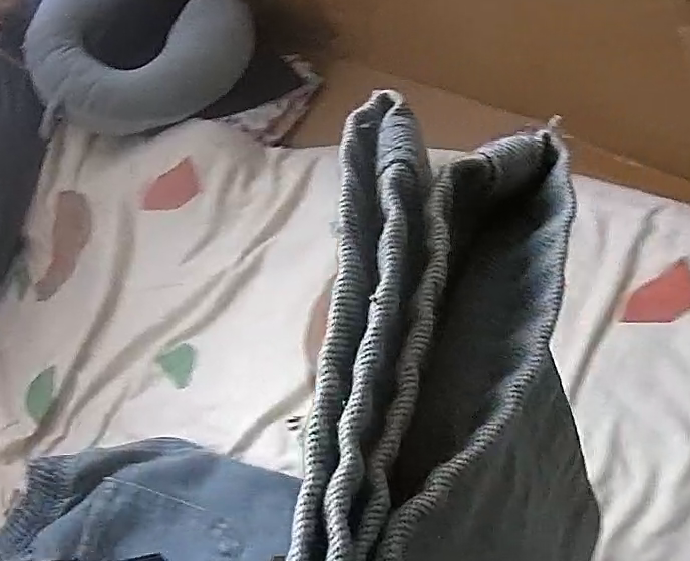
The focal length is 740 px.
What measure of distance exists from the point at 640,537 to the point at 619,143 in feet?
1.293

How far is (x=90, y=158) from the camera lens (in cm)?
90.6

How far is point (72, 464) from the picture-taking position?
67.2cm

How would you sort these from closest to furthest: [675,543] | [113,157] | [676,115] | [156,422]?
[675,543]
[676,115]
[156,422]
[113,157]

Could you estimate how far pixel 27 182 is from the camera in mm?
925

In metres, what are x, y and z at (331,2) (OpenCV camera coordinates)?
(-0.015, -0.344, 0.872)

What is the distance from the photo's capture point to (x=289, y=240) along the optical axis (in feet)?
2.602

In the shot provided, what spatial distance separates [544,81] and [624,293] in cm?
24.5

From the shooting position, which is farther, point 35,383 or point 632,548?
point 35,383

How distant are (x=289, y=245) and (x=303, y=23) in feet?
1.125

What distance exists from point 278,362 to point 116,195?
1.069 ft

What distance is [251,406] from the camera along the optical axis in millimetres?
700

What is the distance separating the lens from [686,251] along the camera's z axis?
61.5cm

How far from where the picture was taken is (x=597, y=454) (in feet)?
1.811

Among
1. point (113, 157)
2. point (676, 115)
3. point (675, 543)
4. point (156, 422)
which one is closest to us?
point (675, 543)

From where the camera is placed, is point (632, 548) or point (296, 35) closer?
point (632, 548)

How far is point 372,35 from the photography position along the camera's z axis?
34.58 inches

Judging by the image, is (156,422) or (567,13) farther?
(156,422)

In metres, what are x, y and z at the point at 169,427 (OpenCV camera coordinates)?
(-0.177, 0.146, 0.726)

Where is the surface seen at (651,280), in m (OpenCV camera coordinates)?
(0.267, -0.006, 0.614)

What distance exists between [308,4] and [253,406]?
1.710 ft

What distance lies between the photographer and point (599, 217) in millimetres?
669

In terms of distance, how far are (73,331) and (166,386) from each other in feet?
0.519
